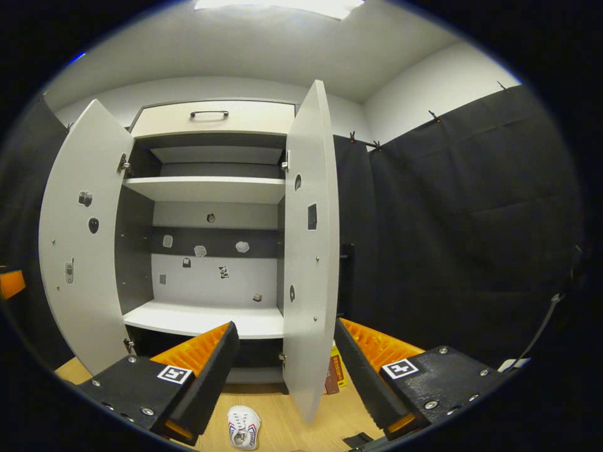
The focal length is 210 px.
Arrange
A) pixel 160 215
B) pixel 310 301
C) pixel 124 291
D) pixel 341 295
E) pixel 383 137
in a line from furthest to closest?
1. pixel 383 137
2. pixel 341 295
3. pixel 160 215
4. pixel 124 291
5. pixel 310 301

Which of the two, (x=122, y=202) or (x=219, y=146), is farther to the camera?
(x=219, y=146)

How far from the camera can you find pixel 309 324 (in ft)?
0.957

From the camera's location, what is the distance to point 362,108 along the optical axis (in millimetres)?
2075

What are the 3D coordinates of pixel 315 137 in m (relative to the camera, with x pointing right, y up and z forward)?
(0.026, 0.169, 0.309)

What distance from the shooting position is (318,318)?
26.3 cm

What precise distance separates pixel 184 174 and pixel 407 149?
1.216 metres

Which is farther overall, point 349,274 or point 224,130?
point 349,274

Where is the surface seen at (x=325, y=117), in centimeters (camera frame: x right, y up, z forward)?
(4.3, 20.1, 28.2)

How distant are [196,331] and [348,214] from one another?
2.994 feet

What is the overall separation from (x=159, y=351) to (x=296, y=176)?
2.571ft

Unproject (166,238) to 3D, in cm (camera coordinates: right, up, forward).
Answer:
(-50.5, -5.3, 63.1)

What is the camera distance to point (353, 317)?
954mm

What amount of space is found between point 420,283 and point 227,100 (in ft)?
3.962

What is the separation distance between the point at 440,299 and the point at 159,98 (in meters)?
2.770

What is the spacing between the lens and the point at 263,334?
1.408ft

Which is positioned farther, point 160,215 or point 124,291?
point 160,215

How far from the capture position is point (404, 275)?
95.2 centimetres

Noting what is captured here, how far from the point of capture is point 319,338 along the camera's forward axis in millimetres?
251

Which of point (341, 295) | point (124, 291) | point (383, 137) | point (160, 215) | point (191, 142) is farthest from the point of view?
point (383, 137)

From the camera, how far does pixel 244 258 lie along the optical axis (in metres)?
0.709

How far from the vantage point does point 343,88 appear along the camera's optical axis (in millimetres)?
1844

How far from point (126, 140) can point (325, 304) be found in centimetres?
65.5
